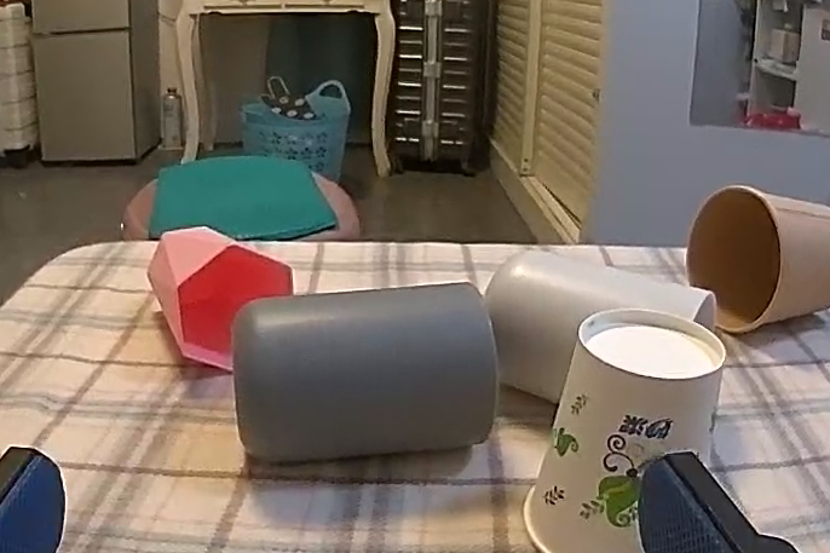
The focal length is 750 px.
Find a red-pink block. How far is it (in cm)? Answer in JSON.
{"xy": [205, 276], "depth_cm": 35.9}
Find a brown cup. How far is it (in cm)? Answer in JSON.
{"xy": [755, 281], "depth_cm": 43.1}
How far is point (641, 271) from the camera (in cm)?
50.2
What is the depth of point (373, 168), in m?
2.664
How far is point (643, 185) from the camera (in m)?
1.469
